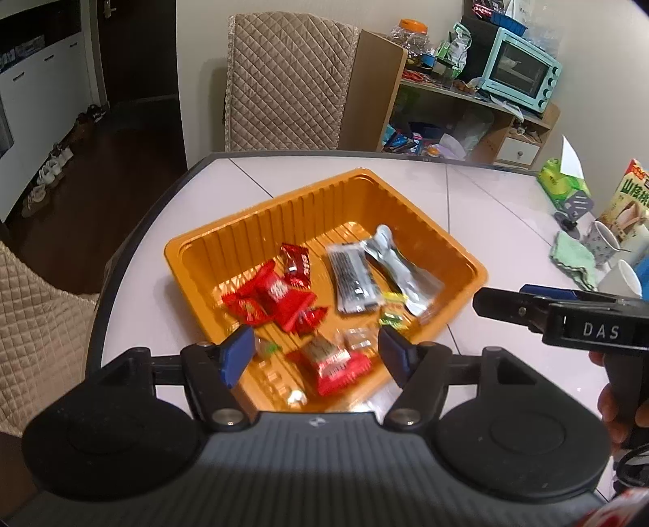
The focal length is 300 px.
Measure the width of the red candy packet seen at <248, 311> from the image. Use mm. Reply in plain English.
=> Just about 25 millimetres.
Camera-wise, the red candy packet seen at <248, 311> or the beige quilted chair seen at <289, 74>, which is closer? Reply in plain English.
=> Pretty sure it's the red candy packet.
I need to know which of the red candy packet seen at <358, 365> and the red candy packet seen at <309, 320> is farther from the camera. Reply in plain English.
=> The red candy packet seen at <309, 320> is more distant.
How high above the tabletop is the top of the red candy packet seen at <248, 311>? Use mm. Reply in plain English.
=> Its top is 25 millimetres up.
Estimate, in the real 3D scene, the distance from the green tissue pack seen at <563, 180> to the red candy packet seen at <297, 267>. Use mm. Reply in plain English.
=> It comes to 694 millimetres.
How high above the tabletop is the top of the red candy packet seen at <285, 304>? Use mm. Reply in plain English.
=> It reaches 37 millimetres.
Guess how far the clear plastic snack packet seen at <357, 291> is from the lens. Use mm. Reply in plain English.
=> Estimated at 310 millimetres.
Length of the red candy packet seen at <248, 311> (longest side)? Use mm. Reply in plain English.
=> About 45 millimetres.
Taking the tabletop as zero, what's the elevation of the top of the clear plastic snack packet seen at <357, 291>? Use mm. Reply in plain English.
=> It reaches 28 millimetres.
